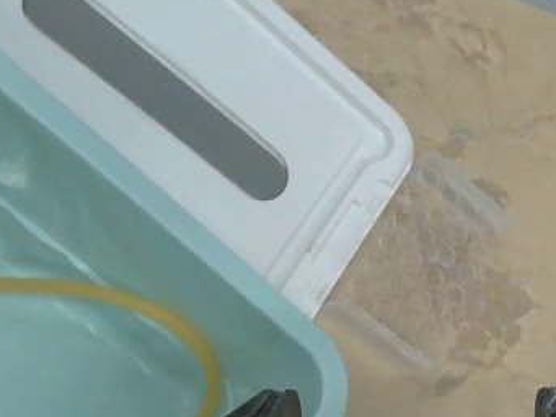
Operator: distance from camera to pixel column 235, row 272? No need to be exact. Use a full sentence.
Robot: The range from the camera to pixel column 235, row 272 is 0.29 m.
Operator: Estimate the distance from the camera to pixel column 43, row 31. No need to be exact. Use a full sentence.
Robot: Looking through the camera, pixel column 43, row 31 is about 0.43 m away.
Operator: From where this photo was taken, how far away is pixel column 372, row 276? No need to be exact. Use a full sentence.
Robot: Relative to the camera, pixel column 372, row 276 sits at a depth of 0.47 m.
Operator: Need the closer of pixel column 543, row 118 and pixel column 194, row 383 to the camera. Use a full sentence.
Robot: Measured from the camera, the closer of pixel column 543, row 118 and pixel column 194, row 383 is pixel column 194, row 383.
Operator: Estimate, in the real 3D scene, the distance from pixel column 194, row 383 to pixel column 372, row 276. No need to be exact. Use a full sentence.
Robot: The 3D distance between pixel column 194, row 383 and pixel column 372, row 276 comes to 0.14 m.
Operator: Quick one: depth of pixel column 271, row 178? No need to be exact. Use a full sentence.
Robot: Seen from the camera, pixel column 271, row 178 lies at a depth of 0.45 m.
